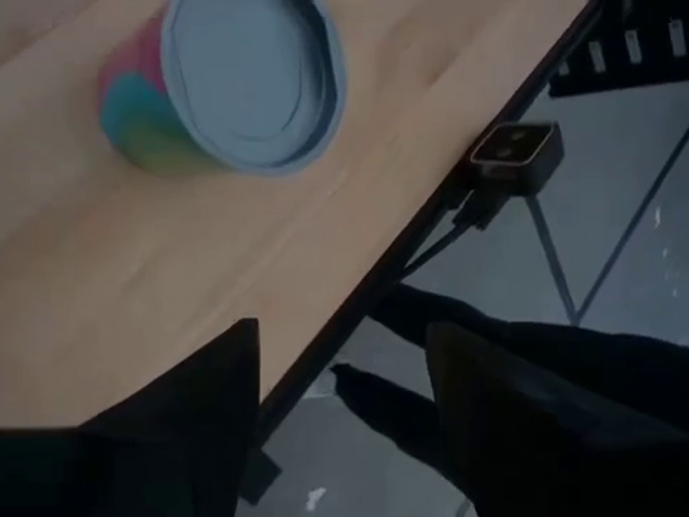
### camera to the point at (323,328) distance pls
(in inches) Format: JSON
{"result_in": 11.0}

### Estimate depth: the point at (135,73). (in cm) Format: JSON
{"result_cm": 14.2}

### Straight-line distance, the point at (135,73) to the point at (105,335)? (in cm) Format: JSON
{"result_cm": 11.6}

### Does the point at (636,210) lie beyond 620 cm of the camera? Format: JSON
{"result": false}

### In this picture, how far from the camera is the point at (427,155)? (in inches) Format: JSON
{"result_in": 12.4}

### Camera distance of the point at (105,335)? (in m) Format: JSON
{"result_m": 0.199}

